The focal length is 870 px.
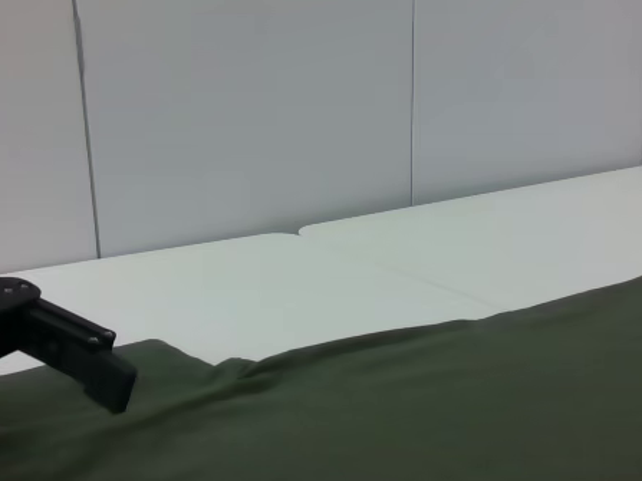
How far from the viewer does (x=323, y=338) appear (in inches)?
23.88

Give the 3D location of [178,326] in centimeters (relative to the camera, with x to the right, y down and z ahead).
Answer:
(-10.5, 6.3, 63.6)

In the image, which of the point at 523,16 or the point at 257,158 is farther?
the point at 523,16

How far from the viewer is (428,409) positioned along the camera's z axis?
1.587ft

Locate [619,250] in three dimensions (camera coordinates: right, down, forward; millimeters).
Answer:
(273, 9, 812)

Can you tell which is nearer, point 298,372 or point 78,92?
point 298,372

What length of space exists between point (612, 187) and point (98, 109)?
634 millimetres

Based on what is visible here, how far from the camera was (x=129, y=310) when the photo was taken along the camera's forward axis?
676 millimetres

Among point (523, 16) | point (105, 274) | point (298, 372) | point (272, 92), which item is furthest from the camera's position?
point (523, 16)

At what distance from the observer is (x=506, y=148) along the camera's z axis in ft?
3.58

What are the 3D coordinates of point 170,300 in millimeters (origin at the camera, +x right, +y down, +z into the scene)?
(-122, 49, 699)

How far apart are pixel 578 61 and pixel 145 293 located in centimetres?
66.5

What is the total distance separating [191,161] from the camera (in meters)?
0.86

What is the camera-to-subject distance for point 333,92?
94.0cm

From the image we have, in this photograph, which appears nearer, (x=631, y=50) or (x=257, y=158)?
(x=257, y=158)

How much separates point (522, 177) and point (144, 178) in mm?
508

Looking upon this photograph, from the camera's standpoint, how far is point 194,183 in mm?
870

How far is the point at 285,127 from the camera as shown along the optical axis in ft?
3.01

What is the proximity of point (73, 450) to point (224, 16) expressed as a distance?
0.53 meters

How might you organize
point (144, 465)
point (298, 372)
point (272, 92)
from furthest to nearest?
point (272, 92) > point (298, 372) > point (144, 465)

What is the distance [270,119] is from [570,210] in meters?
0.35

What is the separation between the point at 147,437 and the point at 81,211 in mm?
402

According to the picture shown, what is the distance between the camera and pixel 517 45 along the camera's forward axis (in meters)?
1.06
